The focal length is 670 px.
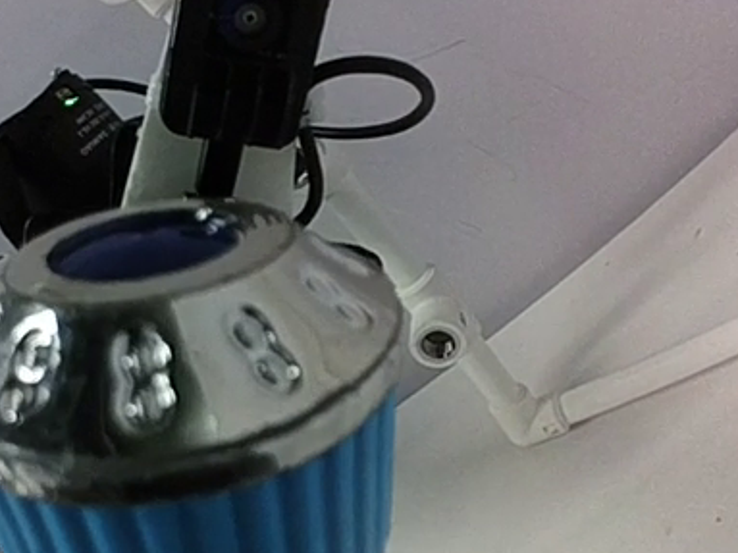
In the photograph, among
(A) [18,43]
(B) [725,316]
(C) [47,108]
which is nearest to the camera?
(C) [47,108]

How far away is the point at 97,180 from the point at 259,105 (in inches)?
4.17

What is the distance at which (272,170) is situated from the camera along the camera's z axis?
0.182 m

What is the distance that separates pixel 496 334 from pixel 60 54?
1.637ft

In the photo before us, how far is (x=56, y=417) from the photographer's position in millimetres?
44

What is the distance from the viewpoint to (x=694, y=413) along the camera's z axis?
428 mm

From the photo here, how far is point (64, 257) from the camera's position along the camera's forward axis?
0.194ft

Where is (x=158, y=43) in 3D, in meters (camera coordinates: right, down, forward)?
(-0.181, -0.208, 0.543)

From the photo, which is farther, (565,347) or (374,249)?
(565,347)

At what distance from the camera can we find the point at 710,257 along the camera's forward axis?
0.542 meters

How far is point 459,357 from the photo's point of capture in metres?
0.434

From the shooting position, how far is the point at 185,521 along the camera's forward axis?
45 mm

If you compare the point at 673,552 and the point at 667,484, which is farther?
the point at 667,484

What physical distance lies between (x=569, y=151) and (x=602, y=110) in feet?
0.184

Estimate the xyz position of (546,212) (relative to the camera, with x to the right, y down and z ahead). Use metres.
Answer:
(0.183, -0.065, 0.668)

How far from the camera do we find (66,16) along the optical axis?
0.518 m

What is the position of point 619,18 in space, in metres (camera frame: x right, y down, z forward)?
(0.262, -0.259, 0.615)

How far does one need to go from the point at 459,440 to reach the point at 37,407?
0.556 meters

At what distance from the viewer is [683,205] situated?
626 millimetres

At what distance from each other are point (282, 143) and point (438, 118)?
1.553ft

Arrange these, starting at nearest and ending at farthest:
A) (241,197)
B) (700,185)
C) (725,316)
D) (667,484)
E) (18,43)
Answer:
(241,197), (667,484), (725,316), (18,43), (700,185)

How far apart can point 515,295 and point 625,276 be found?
126 mm

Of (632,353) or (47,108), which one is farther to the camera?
(632,353)
